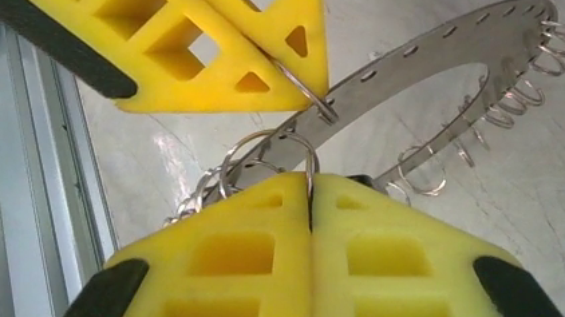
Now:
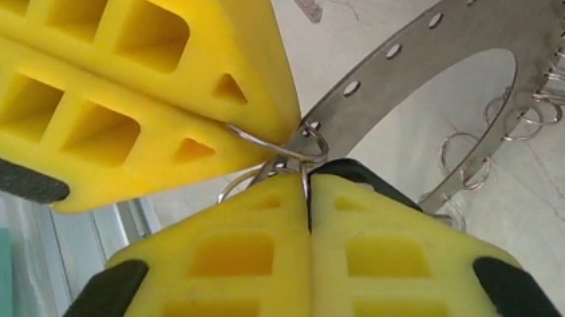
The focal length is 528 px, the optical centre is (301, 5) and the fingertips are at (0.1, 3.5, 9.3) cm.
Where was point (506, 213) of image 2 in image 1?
[436, 200]
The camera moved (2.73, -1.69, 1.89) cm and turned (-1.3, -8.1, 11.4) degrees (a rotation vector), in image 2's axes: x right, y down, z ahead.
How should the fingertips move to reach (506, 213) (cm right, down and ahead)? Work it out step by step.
Match in image 1: (436, 200)
Lens distortion: small
Corrected for the turn = (436, 200) rotated by (1.3, 8.1, -11.4) degrees = (554, 157)
Parallax in y = 157 - 213 = -56 px
Pixels from centre = 157 - 5 = 152 px
Depth = (focal length · move down - pixels from centre · move ahead) / parallax = (528 · (-1.69) - 152 · 1.89) / (-56) = (-892.32 - 287.28) / (-56) = -1179.6 / (-56) = 21.1 cm
Right of the camera = (x - centre x) · depth / focal length = (506 - 301) · 21.1 / 528 = 8.2 cm
Down from the camera = (y - centre y) · depth / focal length = (213 - 5) · 21.1 / 528 = 8.3 cm
From the fingertips = (right, down, depth) - fingertips = (8.2, 8.3, 21.1) - (0.1, 3.5, 9.3) = (8.1, 4.8, 11.8) cm
Between the fingers? no
